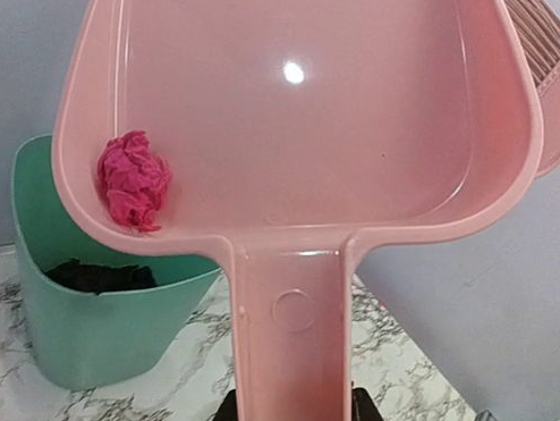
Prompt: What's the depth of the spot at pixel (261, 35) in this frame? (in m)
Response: 0.127

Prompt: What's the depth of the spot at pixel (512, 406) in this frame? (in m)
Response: 0.695

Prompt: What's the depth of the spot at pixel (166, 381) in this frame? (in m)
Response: 0.492

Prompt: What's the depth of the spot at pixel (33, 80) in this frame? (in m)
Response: 0.378

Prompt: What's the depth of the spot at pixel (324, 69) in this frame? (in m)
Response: 0.124

